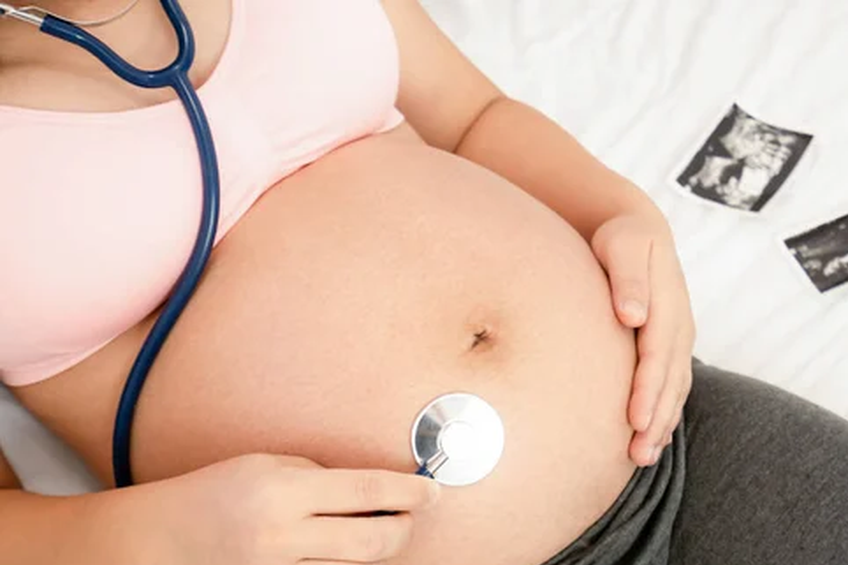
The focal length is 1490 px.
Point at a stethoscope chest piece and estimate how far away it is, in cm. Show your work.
Location: (458, 439)
Edges: (412, 449), (504, 428)
Size in the image = √((504 − 412)² + (449 − 428)²) = 94 px
True size ≈ 4.3 cm
Depth = focal length × true size ÷ size in the image = 1490 × 4.3 ÷ 94 = 68.2 cm
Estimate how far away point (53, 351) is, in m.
0.688
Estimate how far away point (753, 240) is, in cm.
102.4
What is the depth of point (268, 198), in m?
0.736
